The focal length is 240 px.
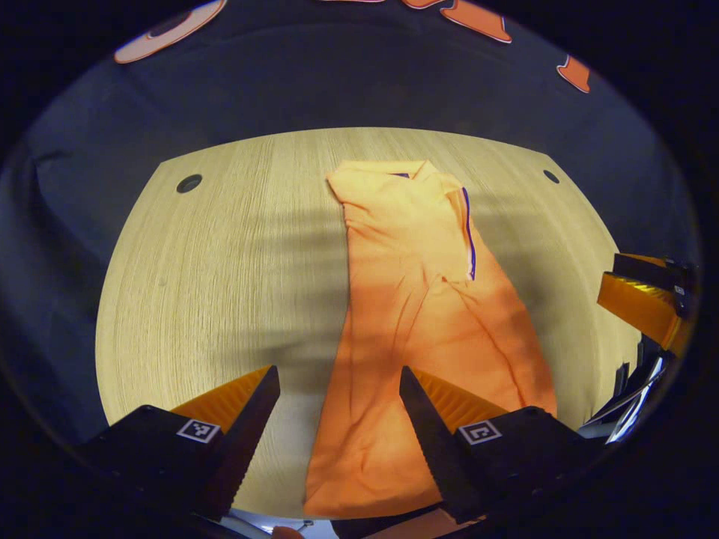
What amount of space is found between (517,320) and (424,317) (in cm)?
13.9

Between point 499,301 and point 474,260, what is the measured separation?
0.071 metres

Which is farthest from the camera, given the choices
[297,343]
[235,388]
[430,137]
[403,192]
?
[430,137]

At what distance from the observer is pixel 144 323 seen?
0.745 feet

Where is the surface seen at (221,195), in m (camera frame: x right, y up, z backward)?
(-0.236, 0.149, -0.348)

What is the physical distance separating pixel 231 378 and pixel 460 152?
607 millimetres

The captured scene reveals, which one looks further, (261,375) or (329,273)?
(329,273)

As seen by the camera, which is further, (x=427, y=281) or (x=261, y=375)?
(x=427, y=281)

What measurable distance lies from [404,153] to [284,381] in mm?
466

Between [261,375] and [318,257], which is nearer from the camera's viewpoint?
[261,375]

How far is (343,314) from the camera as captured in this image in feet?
0.859

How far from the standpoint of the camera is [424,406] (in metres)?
0.102

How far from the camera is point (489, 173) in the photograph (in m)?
0.414

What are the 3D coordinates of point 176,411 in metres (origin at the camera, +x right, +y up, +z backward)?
(-0.086, -0.077, -0.069)

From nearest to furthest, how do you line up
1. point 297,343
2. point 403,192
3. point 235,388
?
point 235,388 → point 297,343 → point 403,192

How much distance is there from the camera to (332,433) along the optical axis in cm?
19.1

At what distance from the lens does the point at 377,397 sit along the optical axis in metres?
0.211

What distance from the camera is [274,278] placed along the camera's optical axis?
276 mm

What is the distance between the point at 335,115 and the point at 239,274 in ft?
1.382

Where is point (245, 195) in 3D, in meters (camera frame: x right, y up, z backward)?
(-0.186, 0.141, -0.348)

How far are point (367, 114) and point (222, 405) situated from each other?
56.7 cm

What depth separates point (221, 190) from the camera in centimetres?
35.6

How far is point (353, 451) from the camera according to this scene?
0.584 ft
